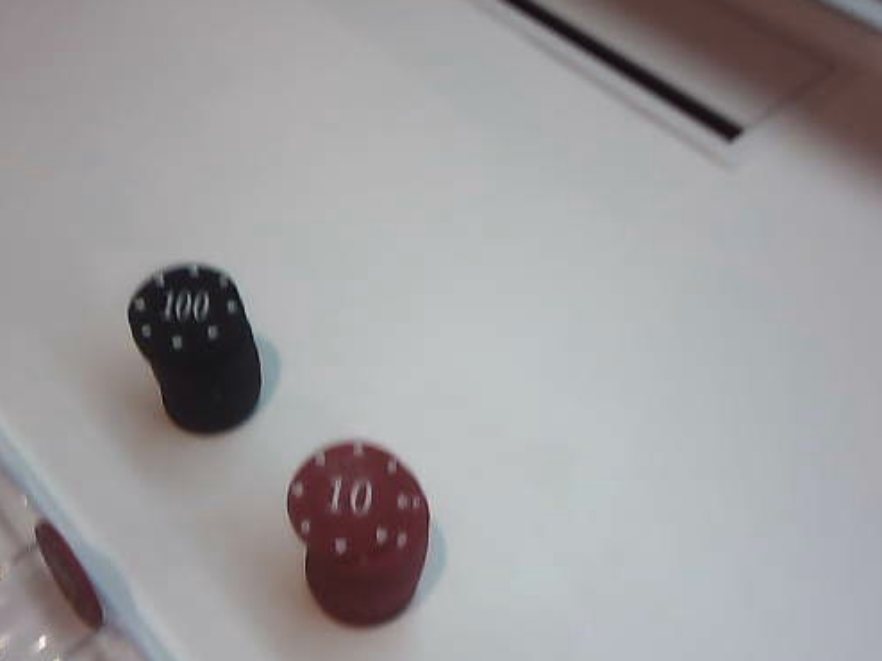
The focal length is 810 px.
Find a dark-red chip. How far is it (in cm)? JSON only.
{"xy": [357, 506], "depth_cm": 24.3}
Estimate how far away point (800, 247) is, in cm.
36.9
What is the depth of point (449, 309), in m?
0.351
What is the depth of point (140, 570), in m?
0.287
